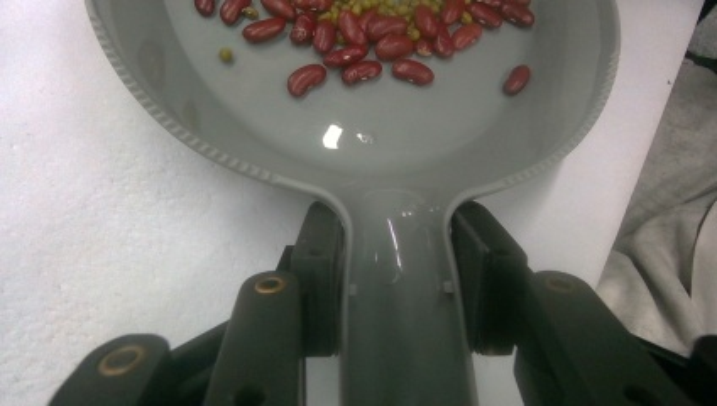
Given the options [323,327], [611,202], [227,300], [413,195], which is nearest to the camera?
[323,327]

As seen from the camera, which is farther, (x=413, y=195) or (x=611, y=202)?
(x=611, y=202)

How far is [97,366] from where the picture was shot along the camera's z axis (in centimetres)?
5.4

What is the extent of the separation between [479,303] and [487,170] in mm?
61

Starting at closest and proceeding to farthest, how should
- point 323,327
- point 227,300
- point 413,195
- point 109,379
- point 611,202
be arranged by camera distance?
point 109,379 → point 323,327 → point 413,195 → point 227,300 → point 611,202

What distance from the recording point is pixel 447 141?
156 mm

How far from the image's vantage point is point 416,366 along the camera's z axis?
73mm

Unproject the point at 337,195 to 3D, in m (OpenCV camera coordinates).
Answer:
(-0.006, -0.002, 0.102)

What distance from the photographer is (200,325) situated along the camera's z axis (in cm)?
12.7

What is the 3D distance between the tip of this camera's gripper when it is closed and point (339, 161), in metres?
0.04

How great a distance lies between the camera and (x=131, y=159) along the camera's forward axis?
0.14m

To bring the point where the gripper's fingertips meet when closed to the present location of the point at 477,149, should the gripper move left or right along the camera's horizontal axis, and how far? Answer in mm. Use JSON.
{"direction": "right", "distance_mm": 38}

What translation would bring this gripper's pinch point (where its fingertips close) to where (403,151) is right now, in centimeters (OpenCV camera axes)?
(0.9, -2.9, 3.7)

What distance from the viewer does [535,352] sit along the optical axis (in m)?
0.06

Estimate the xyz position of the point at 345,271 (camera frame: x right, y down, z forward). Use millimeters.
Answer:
(-3, 16, 88)

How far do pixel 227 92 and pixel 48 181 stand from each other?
0.07 m

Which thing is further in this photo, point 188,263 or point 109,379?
point 188,263

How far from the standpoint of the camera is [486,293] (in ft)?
0.24

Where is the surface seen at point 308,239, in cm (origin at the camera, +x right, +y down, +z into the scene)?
(-1.2, 0.8, 8.7)

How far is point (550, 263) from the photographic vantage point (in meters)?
0.16

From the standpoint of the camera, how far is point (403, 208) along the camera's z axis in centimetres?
9.8

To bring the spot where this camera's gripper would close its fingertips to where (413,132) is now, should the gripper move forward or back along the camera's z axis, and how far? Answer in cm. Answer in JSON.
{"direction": "forward", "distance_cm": 4.2}

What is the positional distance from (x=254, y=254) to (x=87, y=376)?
87 mm

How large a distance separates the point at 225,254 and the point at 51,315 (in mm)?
57

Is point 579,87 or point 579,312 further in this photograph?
point 579,87

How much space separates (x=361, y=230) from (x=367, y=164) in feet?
0.17

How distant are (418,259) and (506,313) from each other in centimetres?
2.3
